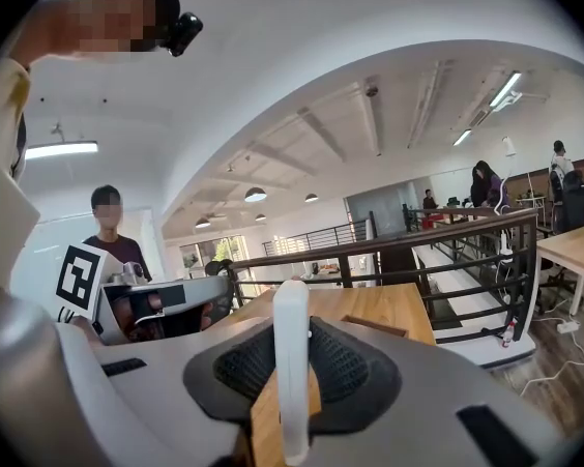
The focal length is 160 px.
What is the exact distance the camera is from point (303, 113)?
3293 mm

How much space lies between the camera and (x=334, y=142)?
192.33 inches

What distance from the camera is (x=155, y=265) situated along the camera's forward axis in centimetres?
282.8

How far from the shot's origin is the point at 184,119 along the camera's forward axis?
2.107 m

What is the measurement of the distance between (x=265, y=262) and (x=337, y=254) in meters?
0.724

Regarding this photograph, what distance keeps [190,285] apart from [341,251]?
100.3 cm

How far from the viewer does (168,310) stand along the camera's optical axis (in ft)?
0.438

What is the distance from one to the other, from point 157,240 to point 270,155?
3.790 metres

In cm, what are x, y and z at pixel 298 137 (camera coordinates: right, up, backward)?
(19.6, 286.0, -424.3)

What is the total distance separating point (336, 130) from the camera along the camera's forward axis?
4261 mm

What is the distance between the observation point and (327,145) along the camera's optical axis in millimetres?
4933

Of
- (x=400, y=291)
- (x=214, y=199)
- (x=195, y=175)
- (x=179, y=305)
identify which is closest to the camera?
(x=179, y=305)

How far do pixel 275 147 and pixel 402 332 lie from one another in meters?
5.157

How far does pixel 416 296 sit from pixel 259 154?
4.947 m

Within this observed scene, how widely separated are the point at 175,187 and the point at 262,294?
2556mm

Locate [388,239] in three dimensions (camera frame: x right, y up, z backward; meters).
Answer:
(0.615, -0.036, -0.901)

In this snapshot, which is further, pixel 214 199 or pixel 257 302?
pixel 214 199

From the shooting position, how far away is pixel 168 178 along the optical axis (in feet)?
8.642

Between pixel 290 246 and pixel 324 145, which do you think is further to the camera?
pixel 290 246

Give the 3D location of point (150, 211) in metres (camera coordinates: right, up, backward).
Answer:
(-3.197, 0.518, -2.831)

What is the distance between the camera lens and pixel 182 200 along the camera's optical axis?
2.597 m

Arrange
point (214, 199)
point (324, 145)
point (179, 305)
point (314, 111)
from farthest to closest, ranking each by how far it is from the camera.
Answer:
point (214, 199), point (324, 145), point (314, 111), point (179, 305)

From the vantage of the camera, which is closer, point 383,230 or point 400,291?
point 400,291
